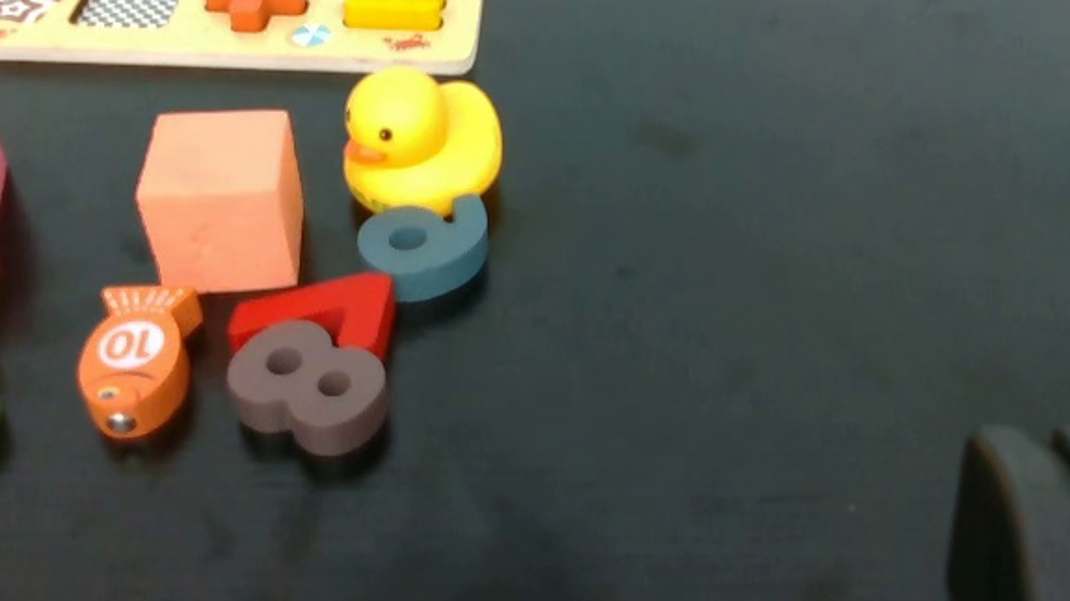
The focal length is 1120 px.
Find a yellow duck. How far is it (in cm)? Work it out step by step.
Location: (423, 138)
Endpoints: (348, 141), (501, 141)
Apparent span = 501 - 348 = 153 px
Physical span ≈ 4.3 cm
Depth = focal length * physical span / apparent span = 1120 * 4.3 / 153 = 31.5 cm
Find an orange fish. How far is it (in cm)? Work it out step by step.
Location: (134, 361)
Endpoints: (121, 437), (151, 288)
Apparent span = sqrt((151 - 121)^2 + (437 - 288)^2) = 152 px
Physical span ≈ 3.8 cm
Depth = focal length * physical span / apparent span = 1120 * 3.8 / 152 = 28.0 cm
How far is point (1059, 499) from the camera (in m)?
0.094
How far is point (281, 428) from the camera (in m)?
0.259
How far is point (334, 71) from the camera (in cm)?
36.3
